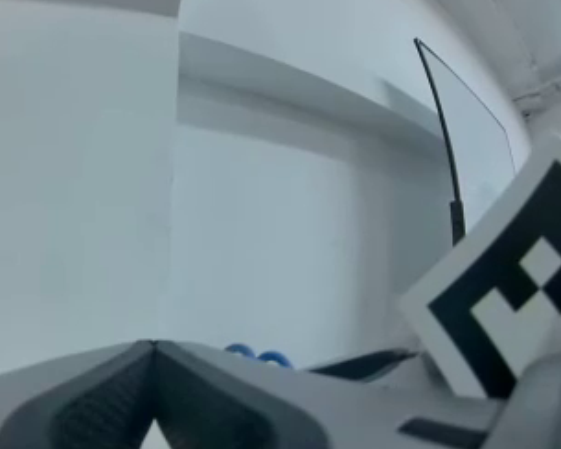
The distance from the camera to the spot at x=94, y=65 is 36.1 cm.
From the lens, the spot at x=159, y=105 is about 42.8 cm away.
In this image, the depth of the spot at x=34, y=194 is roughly 29.0 cm.
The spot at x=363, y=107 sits 93.4 cm from the camera.
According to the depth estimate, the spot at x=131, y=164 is 38.7 cm from the camera.
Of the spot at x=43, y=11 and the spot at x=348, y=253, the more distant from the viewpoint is the spot at x=348, y=253.
